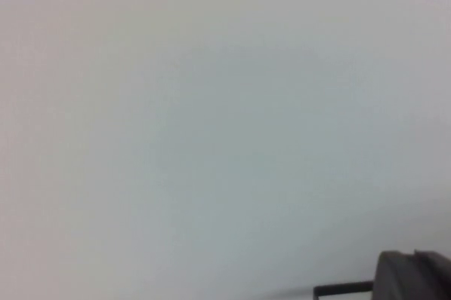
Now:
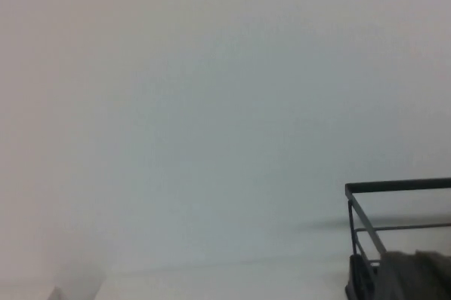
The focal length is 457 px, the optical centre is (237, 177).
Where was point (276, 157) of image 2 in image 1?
[215, 262]
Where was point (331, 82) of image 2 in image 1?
[292, 189]
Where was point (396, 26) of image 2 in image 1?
[378, 137]
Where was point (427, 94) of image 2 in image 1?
[396, 209]
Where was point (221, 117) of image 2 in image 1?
[153, 218]
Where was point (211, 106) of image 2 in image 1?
[141, 206]
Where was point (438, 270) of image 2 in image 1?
on the gripper
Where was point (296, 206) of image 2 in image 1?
out of view
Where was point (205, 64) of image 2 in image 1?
[138, 159]
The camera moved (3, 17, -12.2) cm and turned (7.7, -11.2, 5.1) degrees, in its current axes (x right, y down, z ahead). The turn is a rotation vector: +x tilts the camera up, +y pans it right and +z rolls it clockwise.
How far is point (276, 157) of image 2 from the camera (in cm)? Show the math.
Match in image 1: (215, 262)
Lens distortion: small
Corrected for the turn = (215, 262) rotated by (-7.7, 11.2, -5.1) degrees = (317, 327)
Parallax in y = 327 - 157 = 170 px
Pixels from centre = 327 - 177 = 150 px
Depth = (focal length × move down - pixels from centre × move ahead) / parallax = (457 × 17 - 150 × (-12.2)) / 170 = (7769 - (-1830)) / 170 = 9599 / 170 = 56.5 cm
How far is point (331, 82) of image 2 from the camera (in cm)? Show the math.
Match in image 1: (292, 189)
Lens distortion: small
Corrected for the turn = (292, 189) rotated by (-7.7, 11.2, -5.1) degrees = (391, 244)
Parallax in y = 244 - 82 = 162 px
Pixels from centre = 244 - 177 = 67 px
Depth = (focal length × move down - pixels from centre × move ahead) / parallax = (457 × 17 - 67 × (-12.2)) / 162 = (7769 - (-817.4)) / 162 = 8586.4 / 162 = 53.0 cm
